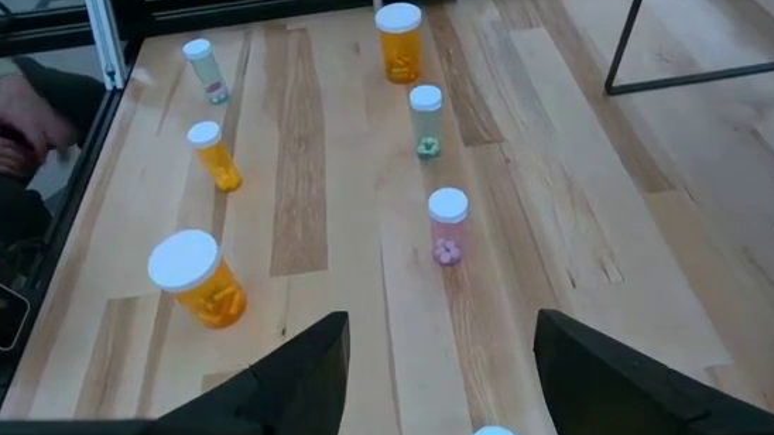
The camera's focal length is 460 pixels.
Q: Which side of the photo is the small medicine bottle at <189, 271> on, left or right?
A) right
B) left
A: B
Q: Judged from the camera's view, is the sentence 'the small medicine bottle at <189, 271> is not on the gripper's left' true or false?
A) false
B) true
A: A
